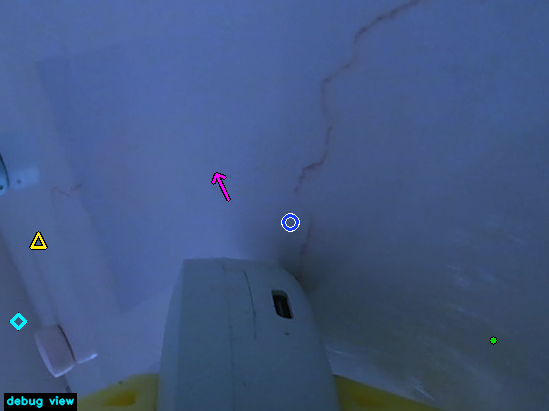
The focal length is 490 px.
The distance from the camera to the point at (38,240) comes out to 38.9 centimetres.
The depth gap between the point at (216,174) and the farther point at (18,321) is 58.9 centimetres.
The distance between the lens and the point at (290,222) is 9.8 centimetres.
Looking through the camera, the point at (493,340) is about 7.0 centimetres away.
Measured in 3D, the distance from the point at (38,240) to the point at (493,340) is 39.1 centimetres.
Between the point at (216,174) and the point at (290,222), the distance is 2.5 centimetres.
